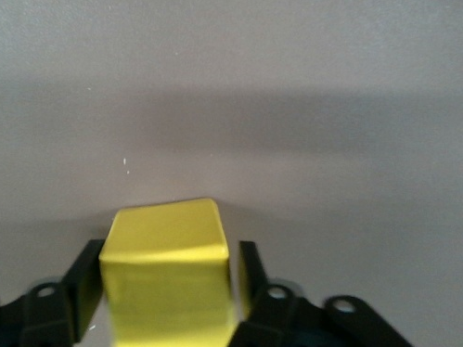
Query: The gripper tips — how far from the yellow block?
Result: 27 millimeters
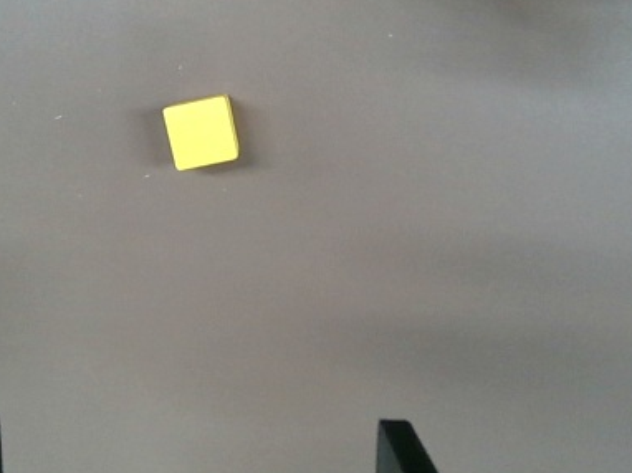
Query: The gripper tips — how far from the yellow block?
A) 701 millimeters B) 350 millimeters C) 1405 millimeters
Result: B)
